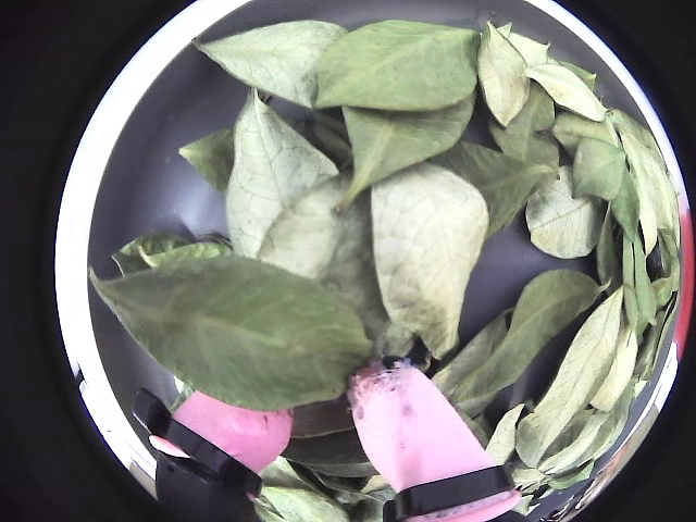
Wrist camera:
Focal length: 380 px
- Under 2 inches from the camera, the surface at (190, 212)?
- Nope.
